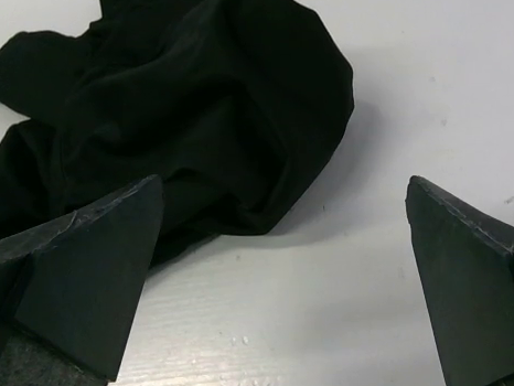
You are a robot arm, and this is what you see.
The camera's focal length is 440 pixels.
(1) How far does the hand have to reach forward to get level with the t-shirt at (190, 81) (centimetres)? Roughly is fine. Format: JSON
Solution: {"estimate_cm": 7}
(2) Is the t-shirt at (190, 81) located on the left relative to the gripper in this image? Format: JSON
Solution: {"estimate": true}
